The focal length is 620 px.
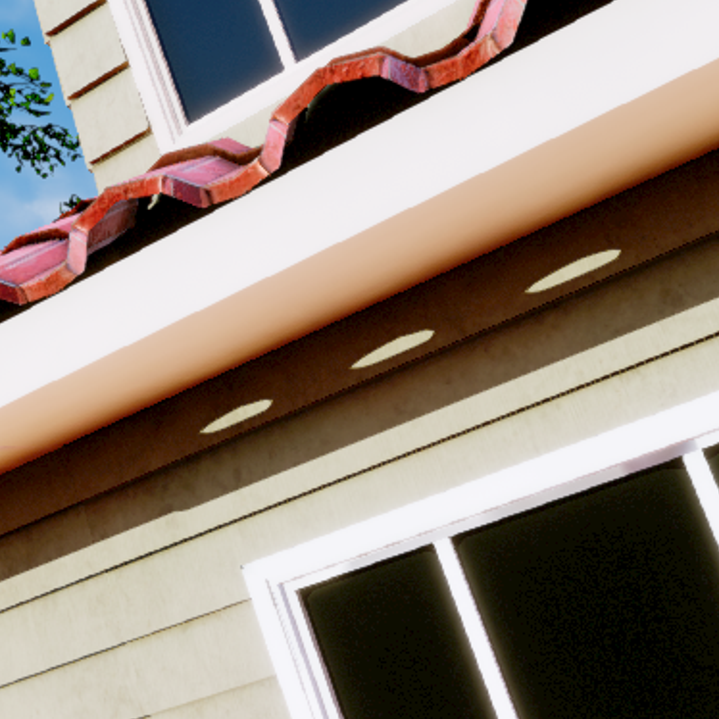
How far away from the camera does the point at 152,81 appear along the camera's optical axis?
7.39 feet

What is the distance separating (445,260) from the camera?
1754 mm

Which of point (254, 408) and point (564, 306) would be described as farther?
point (254, 408)

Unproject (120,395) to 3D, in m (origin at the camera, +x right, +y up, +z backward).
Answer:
(-0.71, -0.12, -1.88)

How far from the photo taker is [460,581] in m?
1.73

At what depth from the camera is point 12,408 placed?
5.53ft

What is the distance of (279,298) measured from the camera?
1607 mm

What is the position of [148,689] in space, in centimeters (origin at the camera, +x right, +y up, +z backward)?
(-70, -110, -195)

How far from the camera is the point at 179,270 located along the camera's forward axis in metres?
1.53

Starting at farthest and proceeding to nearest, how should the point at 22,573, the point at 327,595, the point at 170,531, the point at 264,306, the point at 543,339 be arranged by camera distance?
the point at 22,573 > the point at 170,531 > the point at 327,595 > the point at 543,339 > the point at 264,306

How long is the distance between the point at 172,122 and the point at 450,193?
4.04 ft

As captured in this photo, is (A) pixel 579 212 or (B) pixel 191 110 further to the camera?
(B) pixel 191 110

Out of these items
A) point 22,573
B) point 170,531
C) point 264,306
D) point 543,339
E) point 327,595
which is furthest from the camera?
point 22,573

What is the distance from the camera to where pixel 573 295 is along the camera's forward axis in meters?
1.73

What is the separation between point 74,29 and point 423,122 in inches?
62.9

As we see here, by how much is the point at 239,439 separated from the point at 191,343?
1.40ft

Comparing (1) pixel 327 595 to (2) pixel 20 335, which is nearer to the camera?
(2) pixel 20 335

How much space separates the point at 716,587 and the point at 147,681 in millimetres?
1784

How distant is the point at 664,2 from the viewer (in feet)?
4.18

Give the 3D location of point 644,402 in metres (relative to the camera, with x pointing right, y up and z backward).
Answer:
(0.78, -0.12, -1.62)

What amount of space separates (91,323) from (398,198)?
817 mm

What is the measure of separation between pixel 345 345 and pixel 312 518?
0.54 m

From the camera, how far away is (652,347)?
1633 mm
